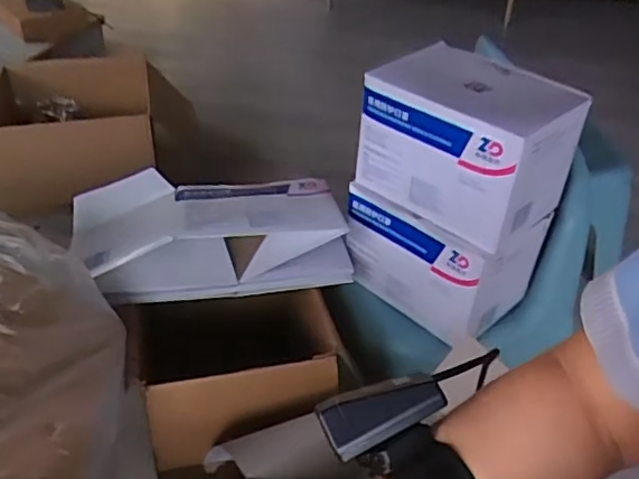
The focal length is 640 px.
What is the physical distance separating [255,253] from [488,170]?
0.38 metres

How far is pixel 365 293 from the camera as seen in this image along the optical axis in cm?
109.4

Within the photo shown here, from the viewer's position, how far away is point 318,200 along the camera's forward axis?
3.625 feet

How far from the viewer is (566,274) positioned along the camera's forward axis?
1.10 metres

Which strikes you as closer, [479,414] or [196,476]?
[479,414]

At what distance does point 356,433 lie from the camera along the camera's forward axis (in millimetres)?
359

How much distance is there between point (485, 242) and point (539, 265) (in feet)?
0.64

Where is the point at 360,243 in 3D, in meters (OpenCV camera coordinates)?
(0.072, 0.007, 1.115)

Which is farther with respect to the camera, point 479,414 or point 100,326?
point 100,326

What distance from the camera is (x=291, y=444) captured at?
0.84m

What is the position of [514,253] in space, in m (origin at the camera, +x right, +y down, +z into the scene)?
(0.299, 0.021, 0.988)

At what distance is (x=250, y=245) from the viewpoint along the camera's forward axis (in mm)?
1007

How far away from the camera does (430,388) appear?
1.204 feet

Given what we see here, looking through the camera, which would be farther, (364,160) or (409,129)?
(364,160)

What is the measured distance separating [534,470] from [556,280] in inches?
31.60

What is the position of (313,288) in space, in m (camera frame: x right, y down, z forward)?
(-0.009, 0.081, 1.068)

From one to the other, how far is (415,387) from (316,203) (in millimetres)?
747

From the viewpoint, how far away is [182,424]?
909 millimetres

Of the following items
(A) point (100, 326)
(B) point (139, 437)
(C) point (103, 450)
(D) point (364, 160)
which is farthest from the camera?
(B) point (139, 437)

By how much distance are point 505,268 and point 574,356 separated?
63.1 cm

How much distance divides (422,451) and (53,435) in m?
0.47

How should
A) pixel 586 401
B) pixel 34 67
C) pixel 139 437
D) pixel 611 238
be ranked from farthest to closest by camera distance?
pixel 34 67 > pixel 611 238 > pixel 139 437 > pixel 586 401

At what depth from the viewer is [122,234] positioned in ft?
3.48
